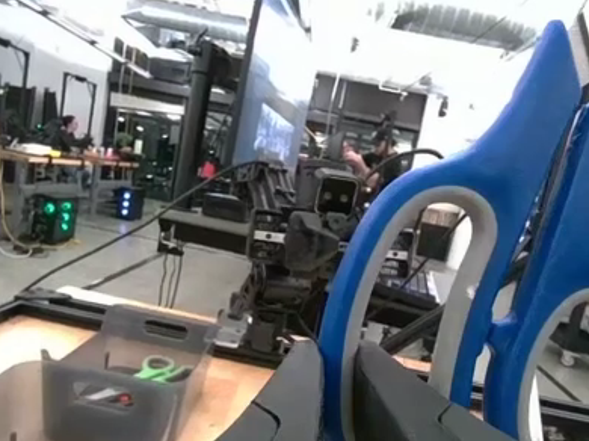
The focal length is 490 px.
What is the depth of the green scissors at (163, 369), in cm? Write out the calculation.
Actual span ≈ 4.5 cm
Opposite edges: (143, 365), (180, 373)
Span in the image = √((180 − 143)² + (373 − 365)²) = 38 px
Depth = focal length × actual span ÷ span in the image = 490 × 4.5 ÷ 38 = 58.0 cm
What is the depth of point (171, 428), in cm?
44.5
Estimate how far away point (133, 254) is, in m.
4.49
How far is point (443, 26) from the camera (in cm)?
460.9
